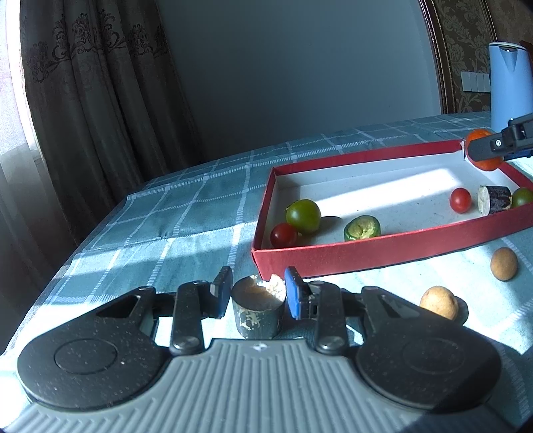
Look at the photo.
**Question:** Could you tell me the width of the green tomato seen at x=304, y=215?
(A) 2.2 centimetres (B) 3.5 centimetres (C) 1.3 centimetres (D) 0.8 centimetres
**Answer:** (B) 3.5 centimetres

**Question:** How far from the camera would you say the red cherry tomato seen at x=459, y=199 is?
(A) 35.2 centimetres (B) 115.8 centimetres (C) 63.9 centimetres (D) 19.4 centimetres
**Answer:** (D) 19.4 centimetres

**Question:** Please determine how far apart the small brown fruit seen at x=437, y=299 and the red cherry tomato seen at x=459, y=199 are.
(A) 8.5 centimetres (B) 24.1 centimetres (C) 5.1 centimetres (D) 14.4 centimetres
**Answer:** (D) 14.4 centimetres

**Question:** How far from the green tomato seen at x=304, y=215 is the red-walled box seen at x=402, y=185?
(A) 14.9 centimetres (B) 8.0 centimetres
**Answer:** (A) 14.9 centimetres

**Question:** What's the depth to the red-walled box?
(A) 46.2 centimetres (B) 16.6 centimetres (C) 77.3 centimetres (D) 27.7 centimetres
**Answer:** (D) 27.7 centimetres

